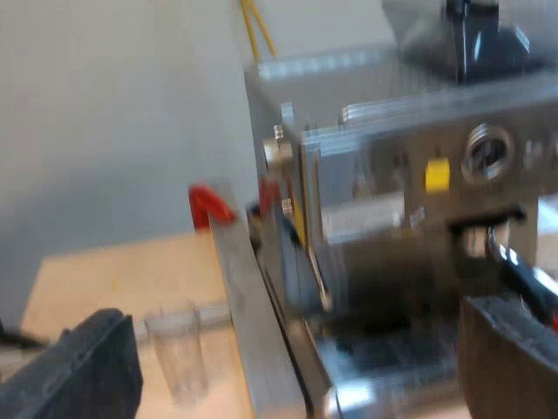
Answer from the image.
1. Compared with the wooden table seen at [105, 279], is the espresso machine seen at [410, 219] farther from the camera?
No
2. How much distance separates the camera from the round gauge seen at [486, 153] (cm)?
Roughly 42.4cm
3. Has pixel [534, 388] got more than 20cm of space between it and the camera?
No
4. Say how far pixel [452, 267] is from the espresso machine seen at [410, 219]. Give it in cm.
Roughly 21.2cm
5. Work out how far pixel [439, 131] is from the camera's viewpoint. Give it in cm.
Roughly 40.3cm
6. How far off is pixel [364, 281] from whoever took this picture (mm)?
Roughly 602mm
